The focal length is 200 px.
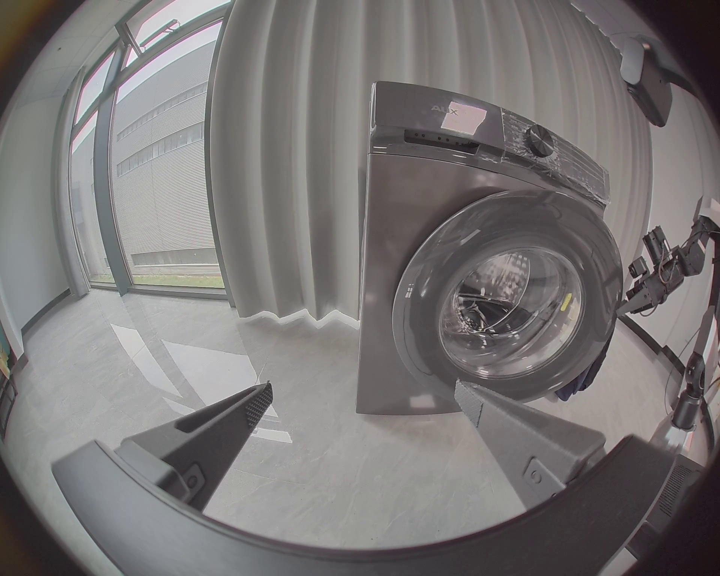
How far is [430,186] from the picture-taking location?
10.92 inches

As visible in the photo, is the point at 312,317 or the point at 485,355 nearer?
the point at 485,355

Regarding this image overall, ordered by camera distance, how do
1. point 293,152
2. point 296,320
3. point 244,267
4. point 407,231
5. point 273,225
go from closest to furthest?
point 407,231
point 293,152
point 273,225
point 244,267
point 296,320

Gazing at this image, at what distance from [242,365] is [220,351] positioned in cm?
16.4

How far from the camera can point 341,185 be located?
2.418 feet

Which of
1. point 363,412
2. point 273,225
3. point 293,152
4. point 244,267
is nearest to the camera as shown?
point 363,412

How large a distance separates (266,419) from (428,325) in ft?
2.018

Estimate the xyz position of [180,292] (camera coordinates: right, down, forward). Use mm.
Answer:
(-1372, 34, 1168)

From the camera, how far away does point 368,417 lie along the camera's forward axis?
58.7 centimetres

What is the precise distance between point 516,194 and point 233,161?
996 millimetres

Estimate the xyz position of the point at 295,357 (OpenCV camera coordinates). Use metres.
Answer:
(-0.285, 0.308, 0.819)

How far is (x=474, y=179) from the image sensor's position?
26.4 cm

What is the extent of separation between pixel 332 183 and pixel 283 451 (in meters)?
0.977

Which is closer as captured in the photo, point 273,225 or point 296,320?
point 273,225

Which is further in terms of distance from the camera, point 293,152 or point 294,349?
point 294,349

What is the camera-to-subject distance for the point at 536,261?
342 millimetres

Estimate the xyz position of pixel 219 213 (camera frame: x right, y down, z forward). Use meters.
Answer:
(-0.639, -0.341, 0.740)

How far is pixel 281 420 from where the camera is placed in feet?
1.810

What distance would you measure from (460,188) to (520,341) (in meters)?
0.432

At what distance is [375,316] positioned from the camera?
39.5 centimetres

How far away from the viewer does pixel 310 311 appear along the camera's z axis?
3.290 ft

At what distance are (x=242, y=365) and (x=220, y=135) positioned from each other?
1.015 metres

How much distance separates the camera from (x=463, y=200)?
284 mm
